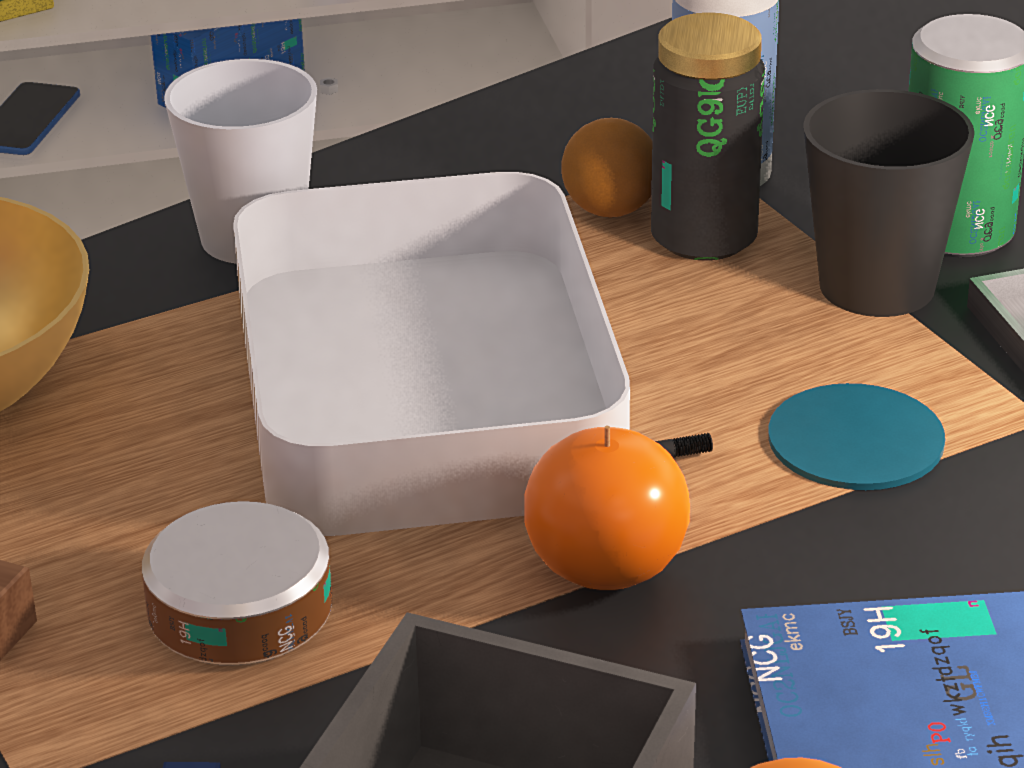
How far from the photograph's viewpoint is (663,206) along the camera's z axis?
1428 millimetres

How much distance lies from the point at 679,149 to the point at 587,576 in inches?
12.69

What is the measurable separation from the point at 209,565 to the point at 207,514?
0.04 metres

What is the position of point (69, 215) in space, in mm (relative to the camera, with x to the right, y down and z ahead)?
(-499, -190, 2893)

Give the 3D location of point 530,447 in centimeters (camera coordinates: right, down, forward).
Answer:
(0.9, 3.0, 122.2)

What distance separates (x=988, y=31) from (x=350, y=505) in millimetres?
456

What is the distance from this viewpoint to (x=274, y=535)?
1176 millimetres

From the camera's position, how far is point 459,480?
4.023ft

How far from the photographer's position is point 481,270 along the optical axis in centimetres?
142.9

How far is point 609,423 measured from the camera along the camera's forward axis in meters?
1.23

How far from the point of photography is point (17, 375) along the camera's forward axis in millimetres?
1265

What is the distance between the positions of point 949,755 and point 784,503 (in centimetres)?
20.9

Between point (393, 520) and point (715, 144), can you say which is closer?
point (393, 520)

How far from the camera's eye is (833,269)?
1.38 meters

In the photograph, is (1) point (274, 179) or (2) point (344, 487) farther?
(1) point (274, 179)

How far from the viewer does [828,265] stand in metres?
1.39
